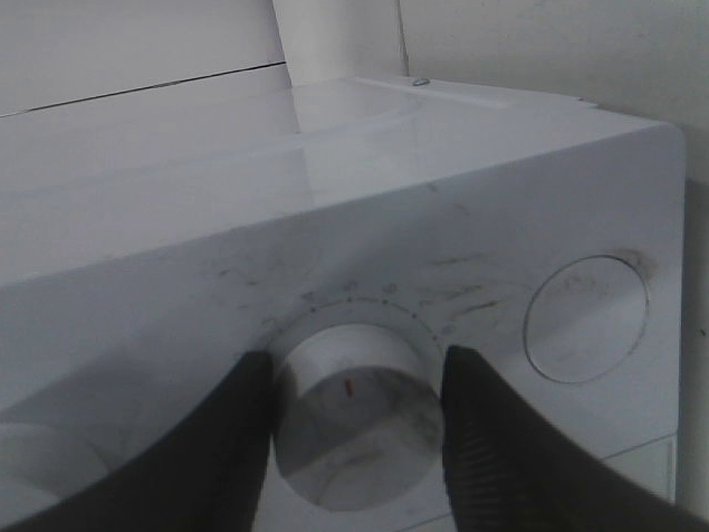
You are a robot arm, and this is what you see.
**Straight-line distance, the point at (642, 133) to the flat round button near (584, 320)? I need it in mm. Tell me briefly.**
Around 49 millimeters, point to point.

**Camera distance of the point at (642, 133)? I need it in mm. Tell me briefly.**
Roughly 136 millimeters from the viewpoint.

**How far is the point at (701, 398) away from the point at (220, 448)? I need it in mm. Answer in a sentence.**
That's roughly 165 millimeters.

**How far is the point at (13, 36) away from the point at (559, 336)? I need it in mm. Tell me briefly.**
roughly 840 millimeters

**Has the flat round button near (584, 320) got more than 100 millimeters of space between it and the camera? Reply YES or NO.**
YES

